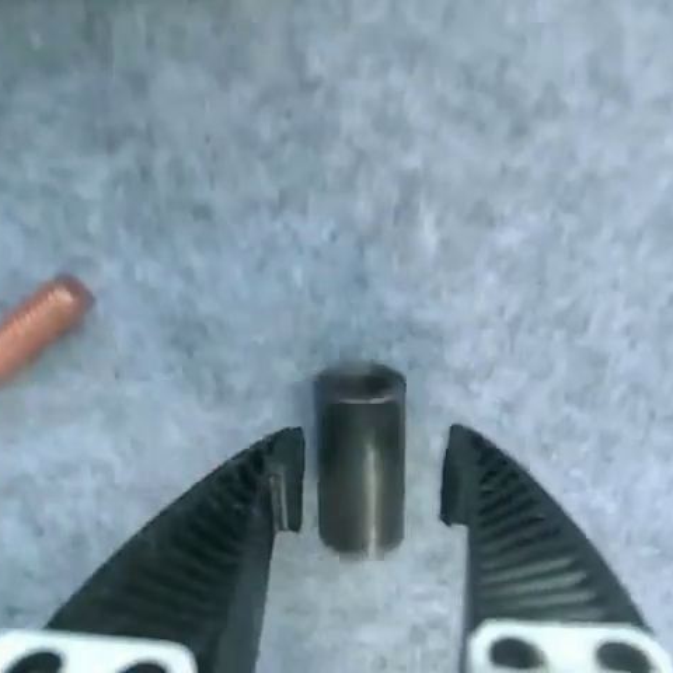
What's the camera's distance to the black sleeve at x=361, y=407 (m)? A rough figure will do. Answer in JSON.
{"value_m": 0.11}

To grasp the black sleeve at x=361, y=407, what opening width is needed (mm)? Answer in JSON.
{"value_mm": 16}

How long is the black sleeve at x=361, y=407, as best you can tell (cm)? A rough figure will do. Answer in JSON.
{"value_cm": 4}

